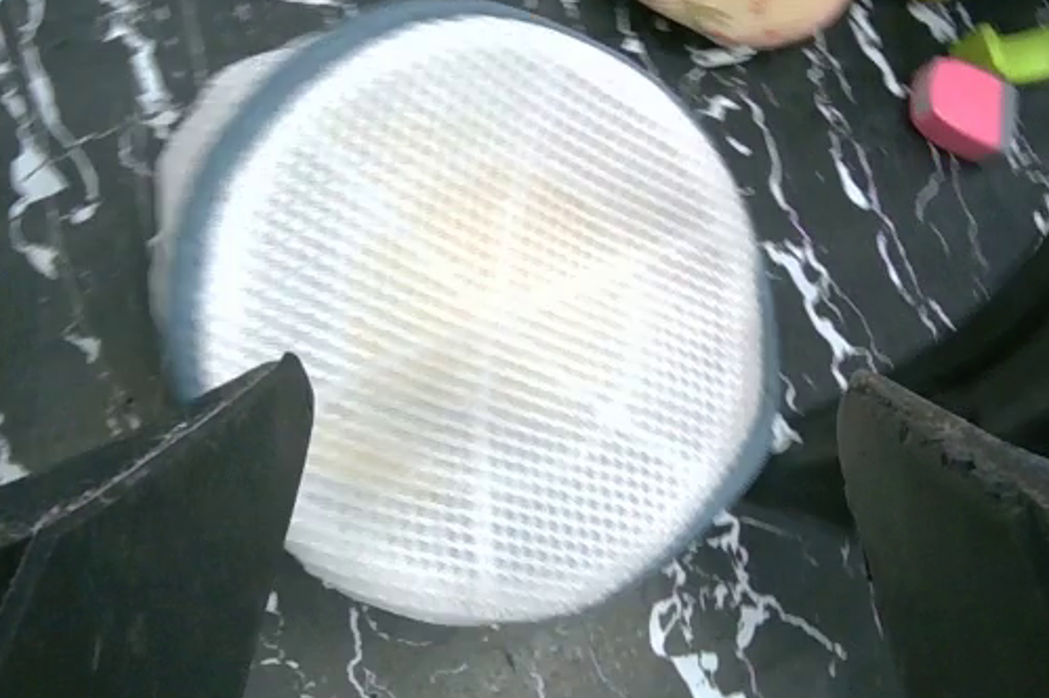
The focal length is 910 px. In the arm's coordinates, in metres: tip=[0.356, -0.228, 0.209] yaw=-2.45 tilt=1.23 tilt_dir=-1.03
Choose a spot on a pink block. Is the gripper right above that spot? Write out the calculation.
Pink block: pixel (965, 101)
Spot straight below the gripper: (445, 456)
Offset right in the image ~ 0.280 m
Offset up in the image ~ 0.203 m
Image right, in the arm's axes = (cos(yaw), sin(yaw)) = (cos(-2.45), sin(-2.45)) = (-0.770, -0.638)
Image up, in the arm's axes = (-sin(yaw), cos(yaw)) = (0.638, -0.770)
Move = offset right * image right + offset up * image up = 0.280 * (-0.770, -0.638) + 0.203 * (0.638, -0.770) = (-0.086, -0.335) m
New position = tip + move = (0.356, -0.228) + (-0.086, -0.335) = (0.270, -0.563) m
Length of the move = sqrt((-0.086)**2 + (-0.335)**2) = 0.346 m
Lined up (within 0.02 m)? 0.346 >= 0.02, so no
